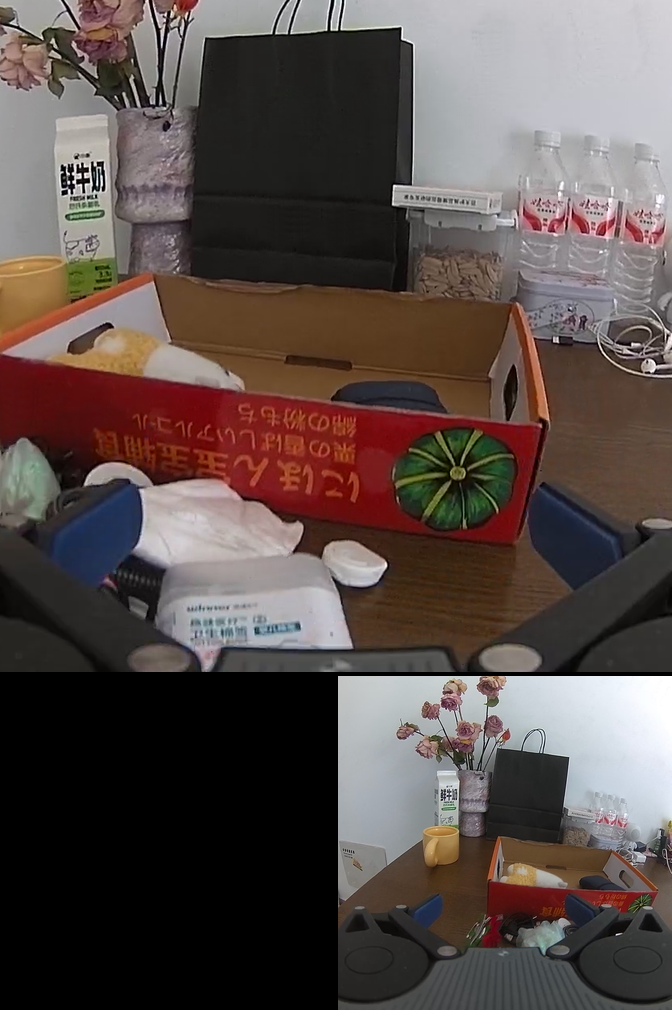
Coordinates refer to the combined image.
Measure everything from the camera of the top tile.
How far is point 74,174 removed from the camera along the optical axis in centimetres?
67.4

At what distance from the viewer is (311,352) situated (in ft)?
1.710

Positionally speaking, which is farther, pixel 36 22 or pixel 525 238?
pixel 36 22

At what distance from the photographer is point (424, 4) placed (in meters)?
0.673

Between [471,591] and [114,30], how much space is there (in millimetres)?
653

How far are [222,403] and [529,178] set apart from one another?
0.539 m

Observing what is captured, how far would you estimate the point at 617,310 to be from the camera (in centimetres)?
65.9

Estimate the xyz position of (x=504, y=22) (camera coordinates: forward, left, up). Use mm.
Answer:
(654, -210, 392)

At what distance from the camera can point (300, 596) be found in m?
0.190

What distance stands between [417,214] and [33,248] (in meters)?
0.678

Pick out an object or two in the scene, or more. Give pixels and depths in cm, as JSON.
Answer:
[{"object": "small white round case", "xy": [354, 565], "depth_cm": 25.2}, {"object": "red cardboard box", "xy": [256, 456], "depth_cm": 29.7}, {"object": "crinkly pale green plastic bag", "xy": [4, 484], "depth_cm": 23.2}]

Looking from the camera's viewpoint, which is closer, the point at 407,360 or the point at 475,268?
the point at 407,360

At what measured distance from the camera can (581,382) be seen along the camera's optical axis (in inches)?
19.81

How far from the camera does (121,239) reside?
2.595 ft

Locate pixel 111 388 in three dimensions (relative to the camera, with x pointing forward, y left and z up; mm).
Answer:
(304, 120, -28)

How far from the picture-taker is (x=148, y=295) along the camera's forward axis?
523 millimetres

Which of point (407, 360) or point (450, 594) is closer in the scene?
point (450, 594)

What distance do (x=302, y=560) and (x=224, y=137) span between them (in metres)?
0.583
